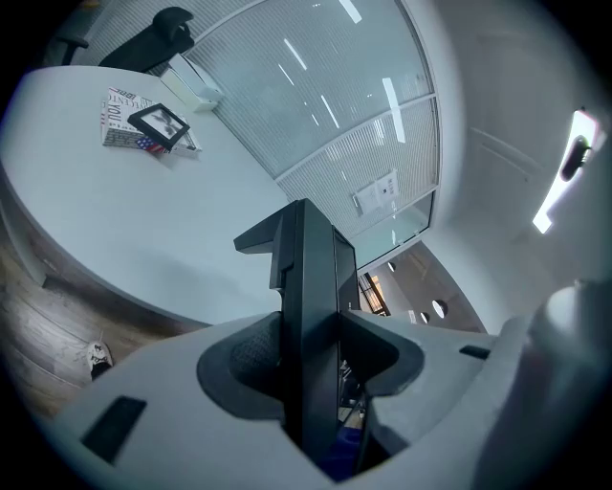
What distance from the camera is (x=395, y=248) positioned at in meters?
2.24

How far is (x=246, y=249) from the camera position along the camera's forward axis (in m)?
0.15

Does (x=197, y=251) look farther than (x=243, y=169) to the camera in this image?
No

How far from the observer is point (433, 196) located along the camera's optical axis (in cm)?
156.2

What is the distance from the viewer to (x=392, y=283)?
553.0 cm

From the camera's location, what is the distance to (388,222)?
5.684 ft

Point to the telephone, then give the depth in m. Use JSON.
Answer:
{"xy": [311, 326], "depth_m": 0.096}

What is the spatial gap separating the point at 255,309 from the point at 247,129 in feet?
3.29

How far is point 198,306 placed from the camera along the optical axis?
166 mm

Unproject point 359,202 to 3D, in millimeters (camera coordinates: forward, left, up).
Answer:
(1352, -504, 403)

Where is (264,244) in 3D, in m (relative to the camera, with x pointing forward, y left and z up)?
(0.142, 0.044, -0.001)

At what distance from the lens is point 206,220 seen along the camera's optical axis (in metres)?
0.26

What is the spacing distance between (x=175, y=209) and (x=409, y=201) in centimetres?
201.0

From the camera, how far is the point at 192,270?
0.19 metres

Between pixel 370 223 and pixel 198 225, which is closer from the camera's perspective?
pixel 198 225

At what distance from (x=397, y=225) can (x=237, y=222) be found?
2.07m

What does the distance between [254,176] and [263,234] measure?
0.67 metres

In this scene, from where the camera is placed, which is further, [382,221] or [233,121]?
[382,221]
